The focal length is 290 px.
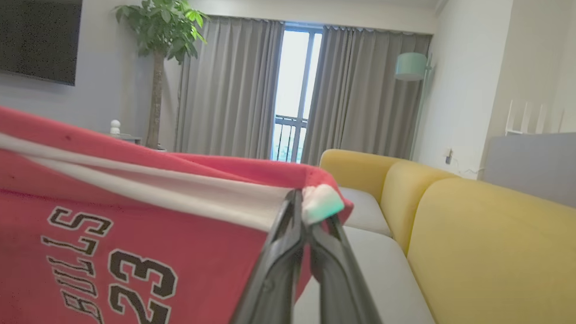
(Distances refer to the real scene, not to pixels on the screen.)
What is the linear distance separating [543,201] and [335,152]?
6.719 feet

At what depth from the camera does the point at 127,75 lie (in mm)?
2988

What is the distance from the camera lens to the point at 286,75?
371.0 cm

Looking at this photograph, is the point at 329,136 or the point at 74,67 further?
the point at 329,136

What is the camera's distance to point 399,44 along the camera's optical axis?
3.236 meters

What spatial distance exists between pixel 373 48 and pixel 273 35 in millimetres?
1197

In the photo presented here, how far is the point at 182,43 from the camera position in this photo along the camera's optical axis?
116.21 inches

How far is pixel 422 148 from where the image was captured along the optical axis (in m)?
2.666

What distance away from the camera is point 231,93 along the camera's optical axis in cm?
368.7

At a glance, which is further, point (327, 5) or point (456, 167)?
point (327, 5)

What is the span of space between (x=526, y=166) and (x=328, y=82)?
2633mm

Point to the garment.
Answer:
(45, 233)

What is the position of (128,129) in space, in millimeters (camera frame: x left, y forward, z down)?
(1640, 3077, -335)

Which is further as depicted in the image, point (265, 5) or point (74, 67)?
point (265, 5)

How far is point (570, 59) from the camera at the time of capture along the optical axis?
1207 mm

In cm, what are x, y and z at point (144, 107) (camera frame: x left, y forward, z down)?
(156.0, 325.7, -59.1)

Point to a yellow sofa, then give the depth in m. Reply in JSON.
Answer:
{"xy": [516, 257], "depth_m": 0.491}

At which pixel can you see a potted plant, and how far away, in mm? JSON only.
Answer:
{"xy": [158, 27], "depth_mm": 2891}

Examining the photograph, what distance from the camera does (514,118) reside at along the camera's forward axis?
4.304ft

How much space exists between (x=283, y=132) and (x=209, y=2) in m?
1.799
